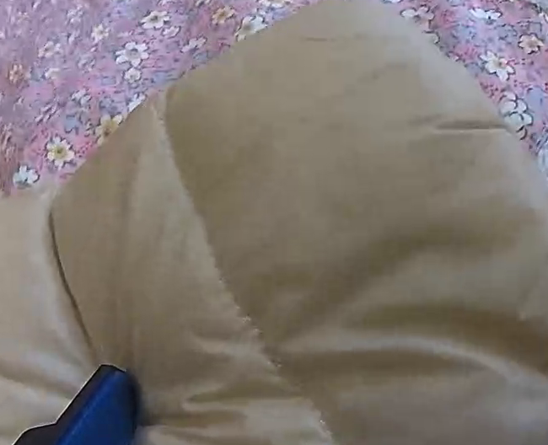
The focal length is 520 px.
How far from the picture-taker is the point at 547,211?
0.077m

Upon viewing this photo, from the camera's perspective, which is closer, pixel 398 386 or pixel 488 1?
pixel 398 386

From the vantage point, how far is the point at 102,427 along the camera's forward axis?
0.298ft

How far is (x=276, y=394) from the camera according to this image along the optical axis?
86mm

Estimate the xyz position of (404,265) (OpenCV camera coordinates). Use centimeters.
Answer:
(2.0, 0.7, 8.0)

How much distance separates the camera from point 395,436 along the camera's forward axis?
75 mm

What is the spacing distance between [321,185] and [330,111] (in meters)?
0.014

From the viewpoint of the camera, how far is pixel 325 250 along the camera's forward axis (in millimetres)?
85

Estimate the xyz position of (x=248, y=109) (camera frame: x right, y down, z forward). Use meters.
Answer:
(-0.005, -0.022, 0.100)

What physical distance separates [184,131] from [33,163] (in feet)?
0.224

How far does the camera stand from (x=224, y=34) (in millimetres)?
156

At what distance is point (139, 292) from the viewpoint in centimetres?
10.1

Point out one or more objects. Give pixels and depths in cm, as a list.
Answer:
- pink floral cover [0, 61]: 19.5 cm

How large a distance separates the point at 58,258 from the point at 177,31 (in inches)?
3.40

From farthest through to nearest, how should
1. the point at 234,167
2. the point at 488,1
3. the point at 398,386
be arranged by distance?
the point at 488,1
the point at 234,167
the point at 398,386

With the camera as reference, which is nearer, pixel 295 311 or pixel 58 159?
pixel 295 311

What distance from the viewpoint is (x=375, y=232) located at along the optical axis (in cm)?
8.2
